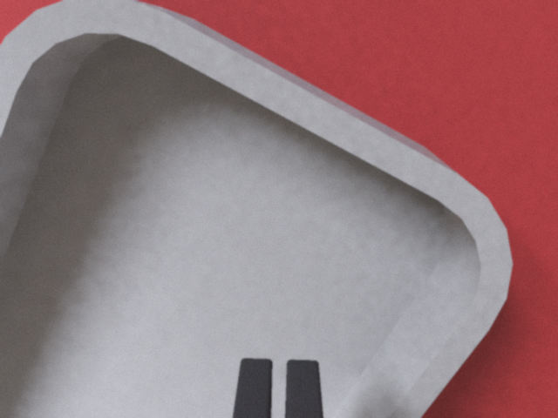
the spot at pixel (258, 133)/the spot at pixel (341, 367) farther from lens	the spot at pixel (341, 367)
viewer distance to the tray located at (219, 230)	14.2 cm
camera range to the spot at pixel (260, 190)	13.7 cm
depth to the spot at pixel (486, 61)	12.8 cm
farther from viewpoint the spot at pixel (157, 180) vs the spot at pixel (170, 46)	the spot at pixel (157, 180)
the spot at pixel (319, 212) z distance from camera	13.9 cm
